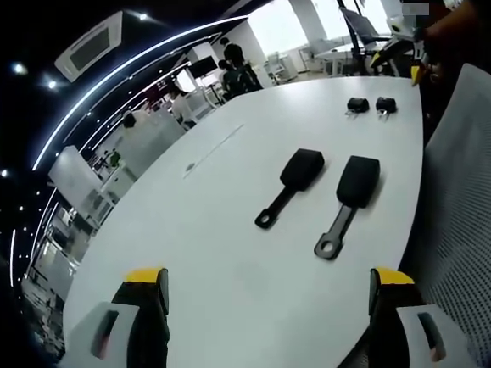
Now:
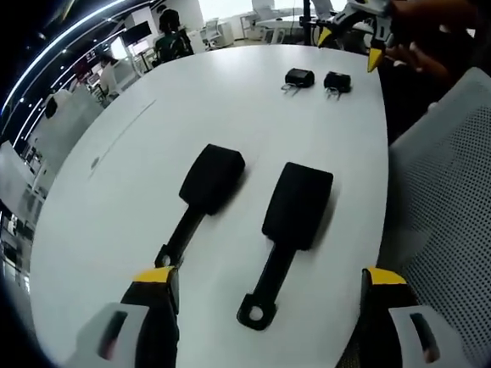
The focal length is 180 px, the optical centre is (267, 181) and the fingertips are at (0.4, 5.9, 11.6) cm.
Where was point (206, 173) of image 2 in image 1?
[299, 164]
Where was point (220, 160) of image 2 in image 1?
[308, 157]
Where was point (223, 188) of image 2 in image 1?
[310, 175]
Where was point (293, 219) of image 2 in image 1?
[355, 186]
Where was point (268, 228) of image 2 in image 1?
[339, 193]
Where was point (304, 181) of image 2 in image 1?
[361, 165]
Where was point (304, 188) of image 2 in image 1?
[361, 169]
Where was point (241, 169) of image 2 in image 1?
[322, 164]
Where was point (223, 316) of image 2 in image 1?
[304, 252]
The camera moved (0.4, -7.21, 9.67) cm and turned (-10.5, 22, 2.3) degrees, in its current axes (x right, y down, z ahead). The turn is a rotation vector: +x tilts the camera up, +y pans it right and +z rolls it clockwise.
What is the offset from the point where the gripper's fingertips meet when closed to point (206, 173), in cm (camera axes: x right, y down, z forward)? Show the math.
Same point in image 1: (299, 164)
Lens distortion: small
Corrected for the turn = (299, 164) rotated by (10.5, -22, -2.3) degrees = (227, 129)
Shift in y = 129 - 173 = -44 px
Pixels from centre = 129 - 181 = -52 px
Depth = (focal length * move down - pixels from centre * move ahead) / shift = (180 * (-7.21) - (-52) * 9.67) / (-44) = (-1297.8 - (-502.84)) / (-44) = -794.96 / (-44) = 18.1 cm
Right of the camera ~ -6.4 cm
Down from the camera ~ -0.8 cm
Offset = (right, down, depth) - fingertips = (-6.4, -0.8, 18.1) - (0.4, 5.9, 11.6) = (-6.8, -6.7, 6.5) cm
Between the fingers? no
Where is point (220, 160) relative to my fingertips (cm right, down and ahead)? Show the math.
Same point in image 1: (308, 157)
Lens distortion: small
Corrected for the turn = (308, 157) rotated by (10.5, -22, -2.3) degrees = (236, 122)
Shift in y = 122 - 160 = -38 px
Pixels from centre = 122 - 181 = -59 px
Depth = (focal length * move down - pixels from centre * move ahead) / shift = (180 * (-7.21) - (-59) * 9.67) / (-38) = (-1297.8 - (-570.53)) / (-38) = -727.27 / (-38) = 19.1 cm
Right of the camera ~ -5.2 cm
Down from the camera ~ -2.2 cm
Offset = (right, down, depth) - fingertips = (-5.2, -2.2, 19.1) - (0.4, 5.9, 11.6) = (-5.6, -8.1, 7.5) cm
Between the fingers? no
